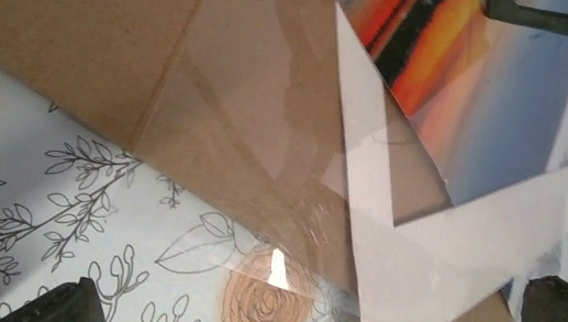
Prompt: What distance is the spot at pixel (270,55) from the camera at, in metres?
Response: 0.15 metres from the camera.

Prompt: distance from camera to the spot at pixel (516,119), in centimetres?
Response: 28 centimetres, roughly.

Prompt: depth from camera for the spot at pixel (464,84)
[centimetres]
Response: It's about 24 centimetres away.

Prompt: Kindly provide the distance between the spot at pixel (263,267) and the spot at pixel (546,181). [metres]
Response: Roughly 0.25 metres in a straight line.

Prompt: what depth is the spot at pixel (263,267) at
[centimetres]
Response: Somewhere near 16 centimetres.

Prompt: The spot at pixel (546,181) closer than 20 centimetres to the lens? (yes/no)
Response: no

